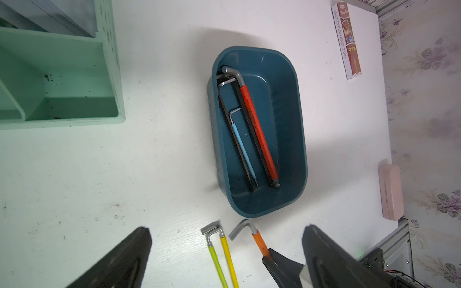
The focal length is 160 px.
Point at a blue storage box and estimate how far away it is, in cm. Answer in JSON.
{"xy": [284, 119], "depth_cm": 32.9}
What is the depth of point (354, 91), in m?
0.484
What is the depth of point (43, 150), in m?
0.200
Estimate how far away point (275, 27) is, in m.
0.364
